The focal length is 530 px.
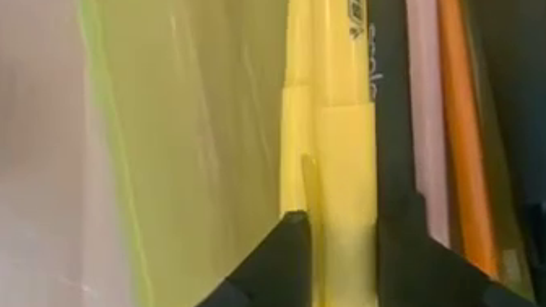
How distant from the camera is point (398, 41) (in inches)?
4.48

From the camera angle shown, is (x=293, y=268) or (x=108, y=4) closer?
(x=293, y=268)

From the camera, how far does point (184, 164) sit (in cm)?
13.6

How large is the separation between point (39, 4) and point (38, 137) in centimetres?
3.8

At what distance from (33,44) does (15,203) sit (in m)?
0.045

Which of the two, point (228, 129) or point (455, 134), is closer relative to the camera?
point (455, 134)

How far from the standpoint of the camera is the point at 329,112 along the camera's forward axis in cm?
10.9

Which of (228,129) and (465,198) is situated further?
(228,129)

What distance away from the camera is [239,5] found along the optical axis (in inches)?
5.33

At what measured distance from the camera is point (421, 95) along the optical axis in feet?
0.366

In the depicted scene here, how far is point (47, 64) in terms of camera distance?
0.491 ft

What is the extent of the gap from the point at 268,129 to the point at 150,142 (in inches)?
1.26

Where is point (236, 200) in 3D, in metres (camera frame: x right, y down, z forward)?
(-0.009, 0.012, 0.131)

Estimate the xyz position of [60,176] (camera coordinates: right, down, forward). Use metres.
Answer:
(-0.058, 0.006, 0.146)

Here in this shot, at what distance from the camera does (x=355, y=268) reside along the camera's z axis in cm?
10.6

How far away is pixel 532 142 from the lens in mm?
104

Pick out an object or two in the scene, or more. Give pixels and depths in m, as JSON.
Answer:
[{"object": "yellow pen", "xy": [327, 104], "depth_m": 0.110}]

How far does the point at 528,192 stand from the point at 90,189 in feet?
0.355
